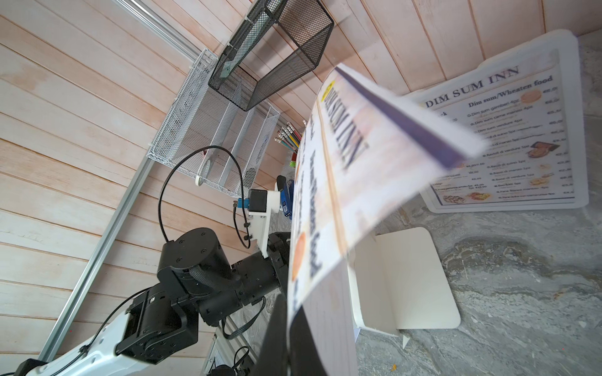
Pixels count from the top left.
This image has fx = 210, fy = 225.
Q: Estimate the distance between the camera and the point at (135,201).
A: Roughly 63.5 cm.
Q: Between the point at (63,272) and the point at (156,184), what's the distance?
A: Roughly 30.2 cm.
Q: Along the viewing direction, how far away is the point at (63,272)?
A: Roughly 55.3 cm.
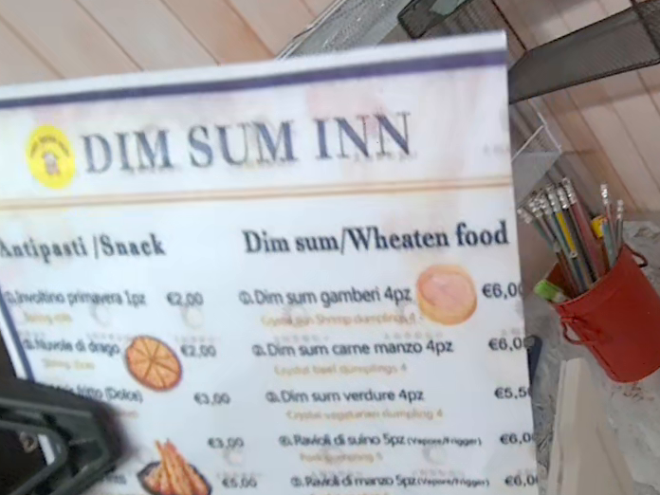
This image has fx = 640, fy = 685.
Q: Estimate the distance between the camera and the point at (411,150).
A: Roughly 13.4 cm.
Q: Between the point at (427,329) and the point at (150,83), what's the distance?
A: Roughly 7.6 cm.
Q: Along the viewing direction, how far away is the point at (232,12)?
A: Roughly 85.3 cm.
